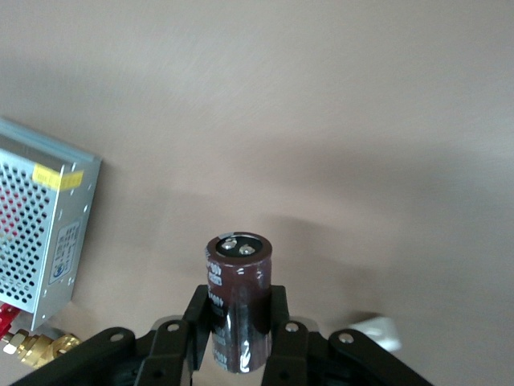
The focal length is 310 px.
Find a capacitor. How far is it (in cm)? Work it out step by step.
Position in the image: (238, 301)
Opposite edges: (211, 302), (270, 302)
Size in pixels = 270 - 211 = 59 px
Actual size: about 2.7 cm
Distance = focal length * actual size / size in pixels = 310 * 2.7 / 59 = 14.2 cm
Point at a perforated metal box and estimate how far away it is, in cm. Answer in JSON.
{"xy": [40, 221], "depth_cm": 20.5}
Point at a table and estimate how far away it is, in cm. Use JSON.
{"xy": [321, 121], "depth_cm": 19.8}
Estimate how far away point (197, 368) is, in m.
0.129
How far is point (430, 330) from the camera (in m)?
0.222
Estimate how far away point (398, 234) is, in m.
0.209
